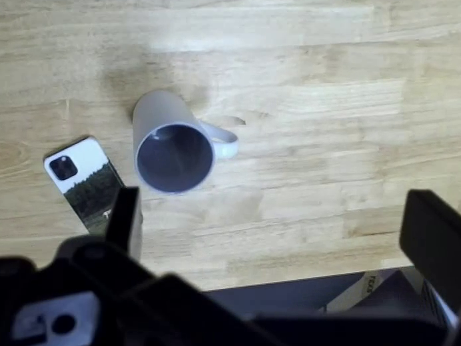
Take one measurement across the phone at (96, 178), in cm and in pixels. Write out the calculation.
Real span ≈ 7.5 cm
Edge pixels: (66, 199), (114, 168)
Apparent span = √((114 - 66)² + (199 - 168)²) = 57 px
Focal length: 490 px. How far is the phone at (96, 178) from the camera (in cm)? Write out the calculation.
Distance = focal length · real span / apparent span = 490 · 7.5 / 57 = 64.5 cm
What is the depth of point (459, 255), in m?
0.129
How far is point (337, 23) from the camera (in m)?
0.602
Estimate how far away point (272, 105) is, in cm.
63.4
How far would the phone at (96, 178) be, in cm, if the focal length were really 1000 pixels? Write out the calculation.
Distance = focal length · real span / apparent span = 1000 · 7.5 / 57 = 131.6 cm
